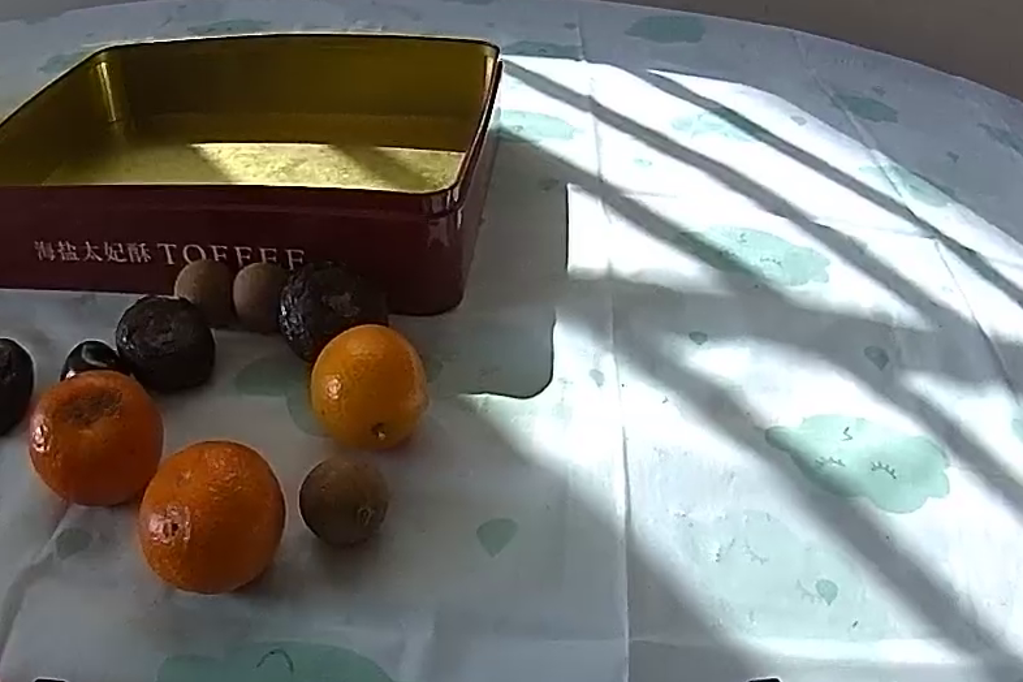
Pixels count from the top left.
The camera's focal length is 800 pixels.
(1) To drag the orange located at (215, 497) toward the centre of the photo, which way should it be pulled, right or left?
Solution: right
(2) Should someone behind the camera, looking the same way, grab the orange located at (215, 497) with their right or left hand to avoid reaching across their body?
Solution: left
